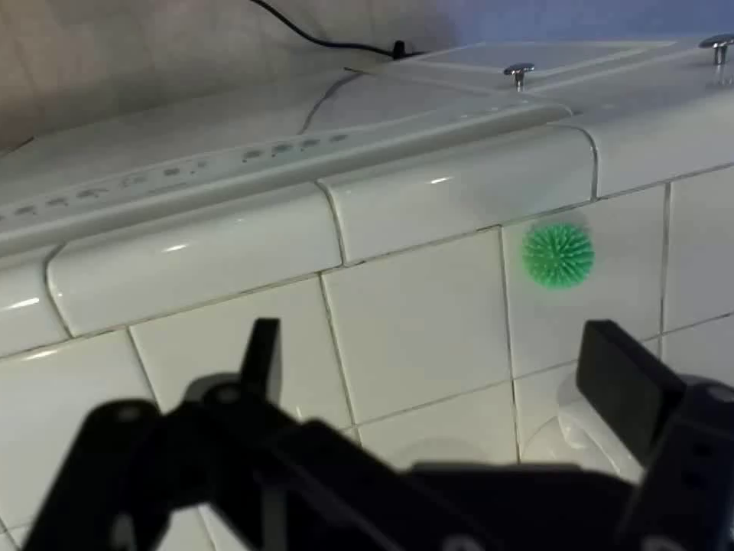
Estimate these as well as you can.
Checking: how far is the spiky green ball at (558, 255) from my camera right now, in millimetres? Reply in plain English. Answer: Along the camera's viewing axis, the spiky green ball at (558, 255) is 324 mm out.
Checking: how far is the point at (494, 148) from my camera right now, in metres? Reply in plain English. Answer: From the lens, the point at (494, 148) is about 0.332 m away.
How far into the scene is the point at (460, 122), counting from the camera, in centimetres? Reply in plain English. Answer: The point at (460, 122) has a depth from the camera of 39.3 cm.
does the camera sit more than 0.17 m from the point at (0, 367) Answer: Yes
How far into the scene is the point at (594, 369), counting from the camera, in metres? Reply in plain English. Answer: From where the picture was taken, the point at (594, 369) is about 0.157 m away.
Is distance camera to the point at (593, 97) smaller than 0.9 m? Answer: Yes
